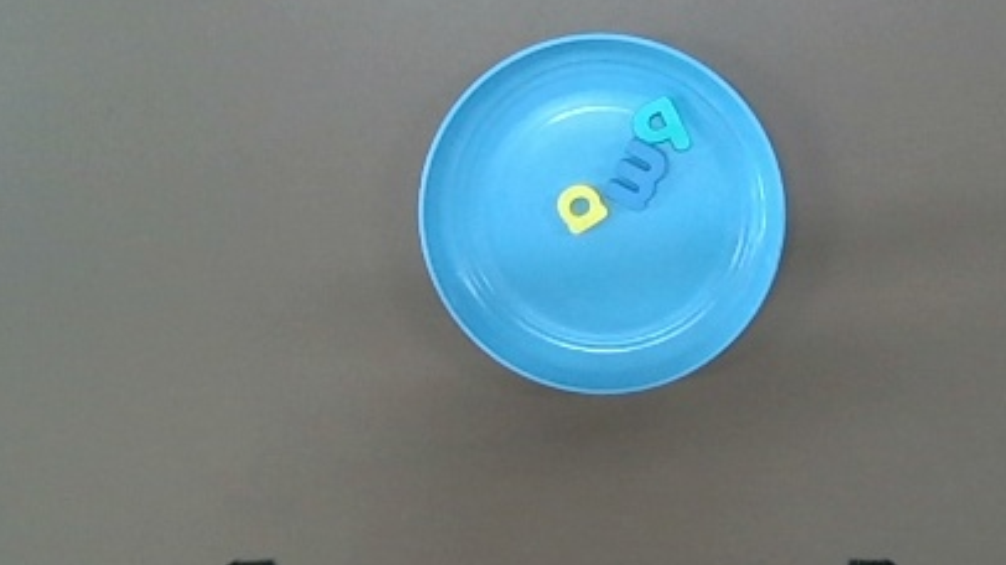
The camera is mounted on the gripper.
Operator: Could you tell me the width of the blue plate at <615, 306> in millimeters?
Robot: 197 mm
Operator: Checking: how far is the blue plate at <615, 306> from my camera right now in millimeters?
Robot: 543 mm
